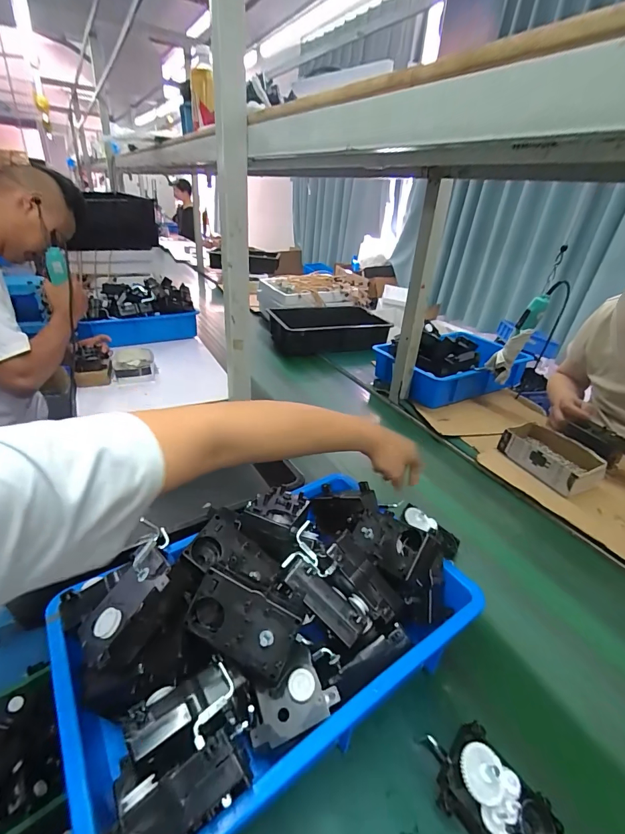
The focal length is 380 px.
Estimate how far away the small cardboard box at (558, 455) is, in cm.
81.2
